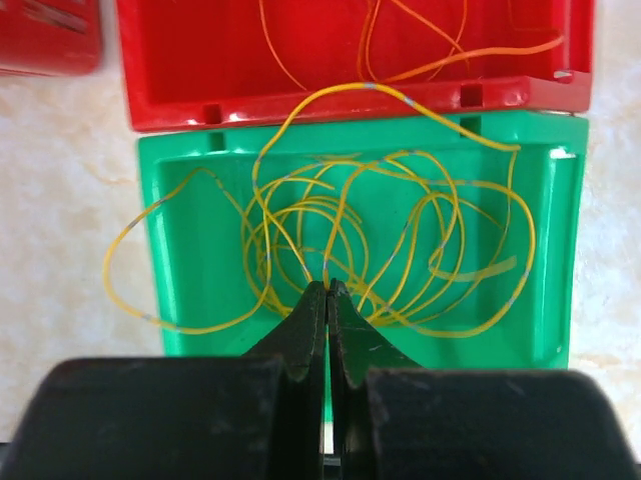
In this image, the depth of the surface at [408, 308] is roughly 22.2 centimetres.
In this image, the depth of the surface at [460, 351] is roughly 19.2 centimetres.
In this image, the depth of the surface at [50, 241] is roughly 26.1 centimetres.
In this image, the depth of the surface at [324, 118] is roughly 13.3 centimetres.
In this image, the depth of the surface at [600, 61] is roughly 18.3 centimetres.
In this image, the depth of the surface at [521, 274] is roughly 17.6 centimetres.
